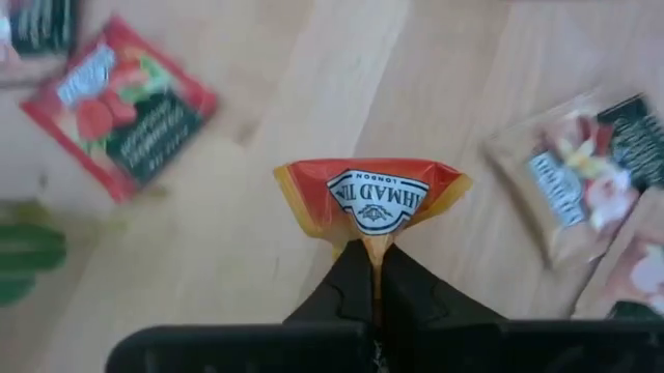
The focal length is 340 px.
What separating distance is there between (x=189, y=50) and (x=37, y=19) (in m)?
0.081

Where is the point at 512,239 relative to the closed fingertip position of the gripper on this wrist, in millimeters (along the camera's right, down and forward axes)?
(68, 3, 38)

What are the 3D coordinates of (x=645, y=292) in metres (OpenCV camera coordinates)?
(0.130, 0.043, 0.139)

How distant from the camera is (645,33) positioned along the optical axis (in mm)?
167

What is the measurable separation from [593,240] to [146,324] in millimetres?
199

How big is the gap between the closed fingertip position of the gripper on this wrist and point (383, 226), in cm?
2.3

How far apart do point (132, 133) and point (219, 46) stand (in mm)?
62

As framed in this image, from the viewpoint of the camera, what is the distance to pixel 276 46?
17.2 cm

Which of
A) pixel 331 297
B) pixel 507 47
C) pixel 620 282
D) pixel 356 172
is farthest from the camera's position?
pixel 507 47

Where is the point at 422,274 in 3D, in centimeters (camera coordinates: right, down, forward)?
(2.0, 1.9, 7.7)

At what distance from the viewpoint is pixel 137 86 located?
0.168 metres

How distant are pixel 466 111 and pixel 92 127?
0.598ft

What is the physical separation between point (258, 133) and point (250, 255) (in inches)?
2.29

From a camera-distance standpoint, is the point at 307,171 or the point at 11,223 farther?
the point at 11,223

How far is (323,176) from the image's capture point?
97 mm

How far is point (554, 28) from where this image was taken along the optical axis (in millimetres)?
169

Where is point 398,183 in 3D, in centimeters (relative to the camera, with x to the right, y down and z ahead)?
(1.8, -0.2, 9.4)

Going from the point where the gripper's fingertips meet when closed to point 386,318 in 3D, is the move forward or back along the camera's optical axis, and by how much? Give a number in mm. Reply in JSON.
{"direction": "back", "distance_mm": 28}

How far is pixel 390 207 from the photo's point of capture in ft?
0.300

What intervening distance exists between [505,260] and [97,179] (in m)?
0.193

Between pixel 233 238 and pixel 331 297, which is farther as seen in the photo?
pixel 233 238

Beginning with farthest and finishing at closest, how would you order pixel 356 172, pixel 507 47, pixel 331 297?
pixel 507 47 > pixel 356 172 > pixel 331 297

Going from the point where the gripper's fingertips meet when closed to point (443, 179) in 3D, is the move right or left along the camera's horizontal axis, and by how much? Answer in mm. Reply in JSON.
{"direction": "right", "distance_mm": 21}

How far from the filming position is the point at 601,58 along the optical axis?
16.5cm

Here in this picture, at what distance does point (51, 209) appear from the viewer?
0.157 metres

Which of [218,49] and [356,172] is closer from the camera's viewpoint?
[356,172]

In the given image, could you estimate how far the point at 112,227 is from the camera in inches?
6.11
